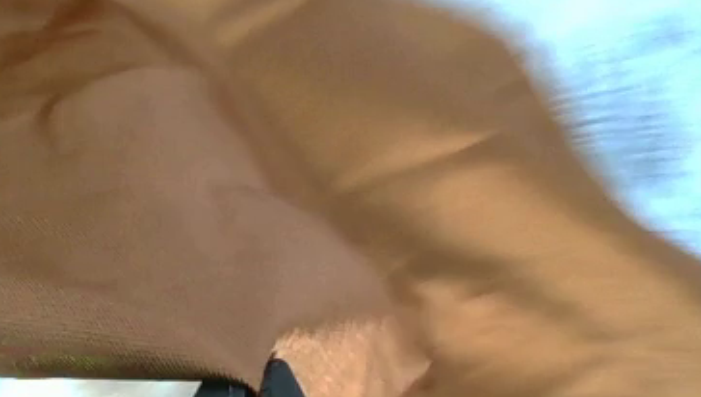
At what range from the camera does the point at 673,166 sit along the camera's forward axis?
0.517 m

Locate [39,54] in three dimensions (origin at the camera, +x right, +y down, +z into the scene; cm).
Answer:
(-10.9, -5.0, 28.3)

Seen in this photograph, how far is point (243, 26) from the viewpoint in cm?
34.3

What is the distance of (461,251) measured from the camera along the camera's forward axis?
32.6 centimetres

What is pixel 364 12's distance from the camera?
375 millimetres

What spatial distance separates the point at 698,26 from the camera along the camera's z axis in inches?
20.20

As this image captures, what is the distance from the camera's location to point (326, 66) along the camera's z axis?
0.349m

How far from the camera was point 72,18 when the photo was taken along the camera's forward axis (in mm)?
293

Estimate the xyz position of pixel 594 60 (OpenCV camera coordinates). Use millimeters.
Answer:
(131, -74, 472)

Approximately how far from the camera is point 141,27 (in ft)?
1.015

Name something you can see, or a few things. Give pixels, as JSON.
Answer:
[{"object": "cloth", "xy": [180, 178]}]
